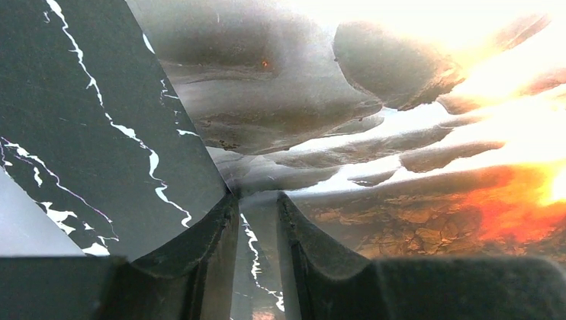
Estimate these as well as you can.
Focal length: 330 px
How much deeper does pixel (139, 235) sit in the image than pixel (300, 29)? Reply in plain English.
Pixel (139, 235) sits 6.9 centimetres further back.
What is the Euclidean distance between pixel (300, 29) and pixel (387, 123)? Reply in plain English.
They're about 4.8 centimetres apart.
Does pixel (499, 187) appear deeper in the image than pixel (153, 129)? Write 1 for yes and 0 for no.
1
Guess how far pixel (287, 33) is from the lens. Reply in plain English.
Depth: 9.3 centimetres.
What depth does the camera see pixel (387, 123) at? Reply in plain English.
That's 11.9 centimetres.
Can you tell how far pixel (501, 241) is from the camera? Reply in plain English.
Roughly 18.2 centimetres from the viewpoint.
